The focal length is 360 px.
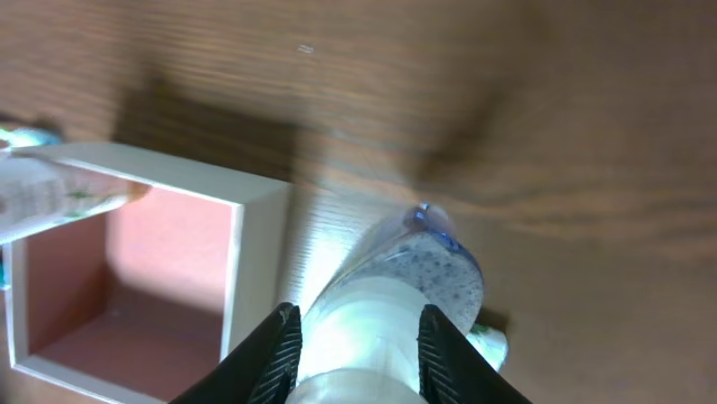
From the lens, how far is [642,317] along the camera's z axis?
291 millimetres

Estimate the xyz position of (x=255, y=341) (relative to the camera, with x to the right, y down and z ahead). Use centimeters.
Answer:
(-1.9, 2.7, 7.0)

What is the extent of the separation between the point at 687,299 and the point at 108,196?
478 mm

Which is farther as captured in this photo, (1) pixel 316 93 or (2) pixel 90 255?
(2) pixel 90 255

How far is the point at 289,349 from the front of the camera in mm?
83

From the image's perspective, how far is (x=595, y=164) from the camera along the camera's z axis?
0.275 meters

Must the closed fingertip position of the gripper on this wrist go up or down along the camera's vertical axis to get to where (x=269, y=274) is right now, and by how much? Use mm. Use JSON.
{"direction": "down", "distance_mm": 32}

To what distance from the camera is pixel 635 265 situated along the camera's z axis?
284 millimetres

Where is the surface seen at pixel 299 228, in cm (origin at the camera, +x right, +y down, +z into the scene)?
(-5.1, 2.6, 33.2)

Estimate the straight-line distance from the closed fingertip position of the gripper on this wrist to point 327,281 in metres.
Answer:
0.248

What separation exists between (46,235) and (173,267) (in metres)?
0.107

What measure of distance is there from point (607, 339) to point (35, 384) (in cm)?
62.8

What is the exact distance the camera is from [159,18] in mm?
317

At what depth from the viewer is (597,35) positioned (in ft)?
0.846

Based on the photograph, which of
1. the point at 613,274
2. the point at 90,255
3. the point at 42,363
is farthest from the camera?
the point at 90,255

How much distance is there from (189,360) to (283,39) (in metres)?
0.324

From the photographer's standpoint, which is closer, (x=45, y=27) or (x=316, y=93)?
(x=316, y=93)

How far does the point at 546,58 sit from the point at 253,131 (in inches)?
9.52

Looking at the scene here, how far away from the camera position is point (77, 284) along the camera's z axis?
0.360 metres

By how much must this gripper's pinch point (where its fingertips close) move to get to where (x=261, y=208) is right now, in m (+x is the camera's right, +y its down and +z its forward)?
(-0.071, -0.029, 0.183)

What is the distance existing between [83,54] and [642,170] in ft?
1.606

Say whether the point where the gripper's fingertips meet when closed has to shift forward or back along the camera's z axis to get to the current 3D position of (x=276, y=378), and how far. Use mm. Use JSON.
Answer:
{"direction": "back", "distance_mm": 22}

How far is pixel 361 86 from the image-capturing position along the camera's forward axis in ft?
0.973

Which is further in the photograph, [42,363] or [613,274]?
[42,363]

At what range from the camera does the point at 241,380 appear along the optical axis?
5.7 centimetres

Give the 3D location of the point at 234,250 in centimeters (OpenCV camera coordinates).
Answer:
(-8.2, 3.4, 24.9)

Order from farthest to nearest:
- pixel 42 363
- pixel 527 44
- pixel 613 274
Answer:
pixel 42 363 → pixel 613 274 → pixel 527 44
